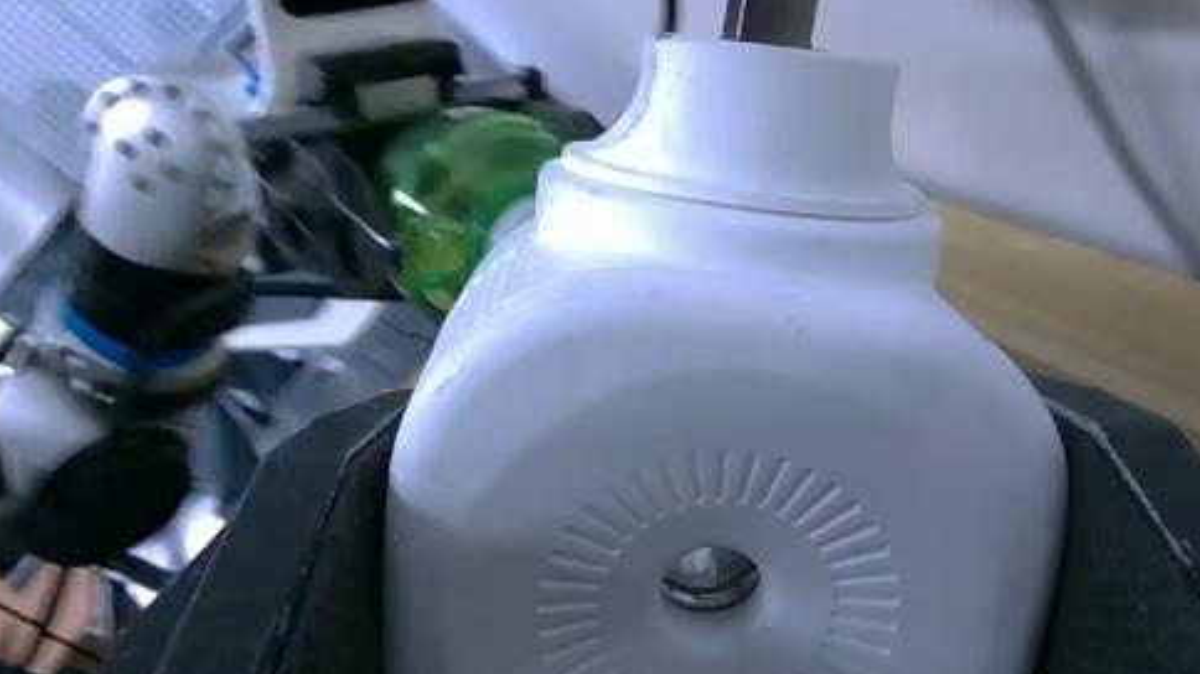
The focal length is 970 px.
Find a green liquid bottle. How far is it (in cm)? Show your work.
Position in the image: (459, 172)
Endpoints: (401, 248), (516, 115)
Size in pixels = sqrt((516 - 401)**2 + (248 - 115)**2) = 176 px
Actual size ~ 4.0 cm
Depth = focal length * actual size / size in pixels = 970 * 4.0 / 176 = 22.0 cm
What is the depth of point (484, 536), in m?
0.077
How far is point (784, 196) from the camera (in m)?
0.079
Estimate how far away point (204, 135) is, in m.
0.315
